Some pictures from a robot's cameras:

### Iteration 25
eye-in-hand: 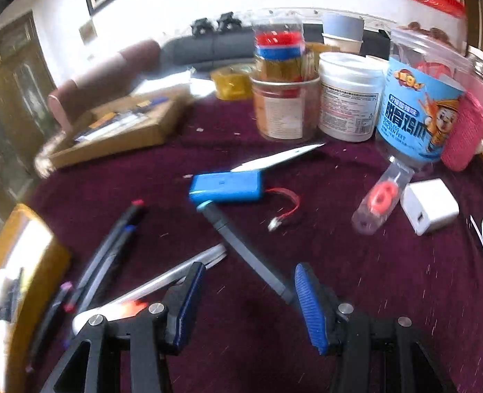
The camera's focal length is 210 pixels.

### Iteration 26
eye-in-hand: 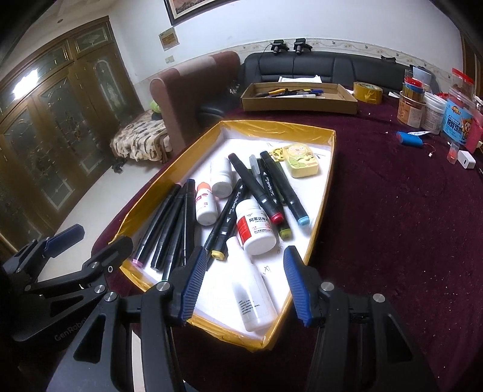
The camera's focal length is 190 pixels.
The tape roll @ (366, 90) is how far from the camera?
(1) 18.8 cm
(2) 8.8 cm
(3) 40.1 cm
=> 3
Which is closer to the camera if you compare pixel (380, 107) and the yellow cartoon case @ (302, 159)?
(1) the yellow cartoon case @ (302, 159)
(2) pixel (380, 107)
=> 1
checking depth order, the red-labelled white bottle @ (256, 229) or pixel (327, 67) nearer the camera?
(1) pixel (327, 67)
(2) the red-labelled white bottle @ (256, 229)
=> 2
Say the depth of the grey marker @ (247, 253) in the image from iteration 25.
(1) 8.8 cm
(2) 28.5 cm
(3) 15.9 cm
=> 3
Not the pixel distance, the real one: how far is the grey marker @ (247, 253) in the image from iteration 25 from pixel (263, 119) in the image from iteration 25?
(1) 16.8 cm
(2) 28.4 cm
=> 1
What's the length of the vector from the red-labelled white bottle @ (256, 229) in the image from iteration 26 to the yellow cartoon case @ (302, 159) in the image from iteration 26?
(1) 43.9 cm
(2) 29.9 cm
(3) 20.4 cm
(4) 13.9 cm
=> 4
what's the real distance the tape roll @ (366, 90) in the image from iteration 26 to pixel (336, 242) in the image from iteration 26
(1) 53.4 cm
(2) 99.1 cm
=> 1
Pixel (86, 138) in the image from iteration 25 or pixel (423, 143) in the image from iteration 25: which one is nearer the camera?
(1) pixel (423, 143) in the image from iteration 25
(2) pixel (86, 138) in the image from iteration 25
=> 1
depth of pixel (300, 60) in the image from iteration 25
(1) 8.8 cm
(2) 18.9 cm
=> 2
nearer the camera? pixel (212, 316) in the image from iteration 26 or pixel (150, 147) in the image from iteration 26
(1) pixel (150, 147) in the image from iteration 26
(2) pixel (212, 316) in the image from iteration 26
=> 2
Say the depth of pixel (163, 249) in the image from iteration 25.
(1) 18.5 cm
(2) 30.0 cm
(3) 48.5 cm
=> 1
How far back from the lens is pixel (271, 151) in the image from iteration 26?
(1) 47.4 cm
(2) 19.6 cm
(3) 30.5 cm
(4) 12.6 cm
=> 3
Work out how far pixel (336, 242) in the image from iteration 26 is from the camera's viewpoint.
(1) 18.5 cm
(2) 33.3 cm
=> 1
